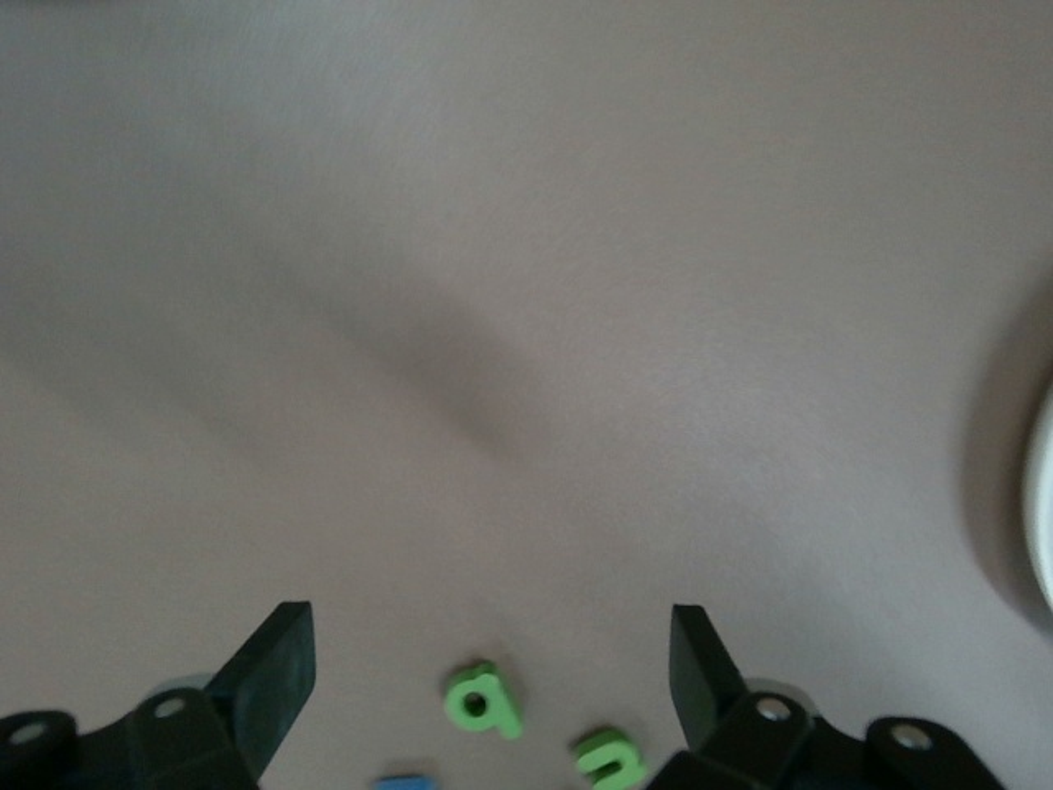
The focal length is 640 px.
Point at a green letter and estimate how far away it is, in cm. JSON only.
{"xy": [481, 703], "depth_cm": 26.2}
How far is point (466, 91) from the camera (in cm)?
21.6
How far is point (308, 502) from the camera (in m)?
0.243
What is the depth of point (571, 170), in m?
0.222
